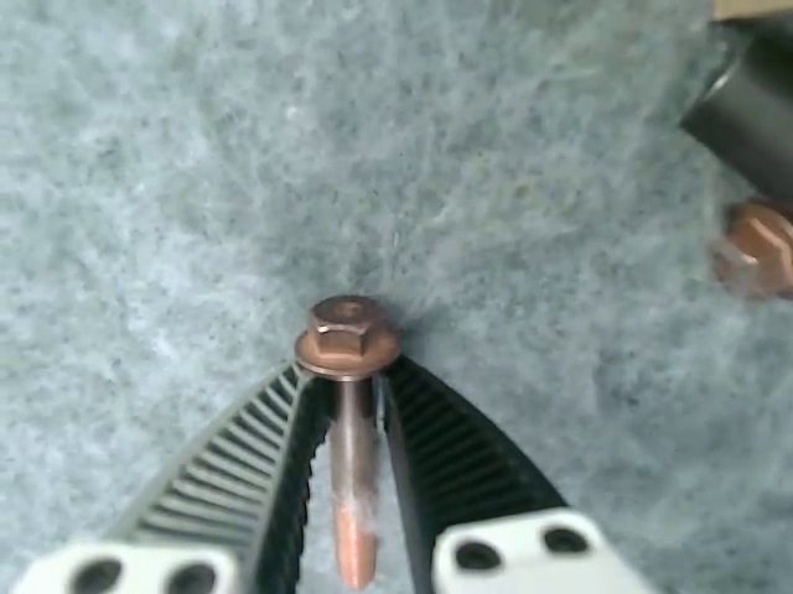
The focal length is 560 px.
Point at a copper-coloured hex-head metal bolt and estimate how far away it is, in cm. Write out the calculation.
Position in the image: (752, 256)
Edges: (752, 201), (752, 297)
Apparent span = 297 - 201 = 96 px
Real span: about 1.9 cm
Distance from the camera = focal length * real span / apparent span = 560 * 1.9 / 96 = 11.1 cm
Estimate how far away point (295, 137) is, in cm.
11.5
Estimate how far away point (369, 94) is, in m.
0.112
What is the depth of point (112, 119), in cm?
11.5
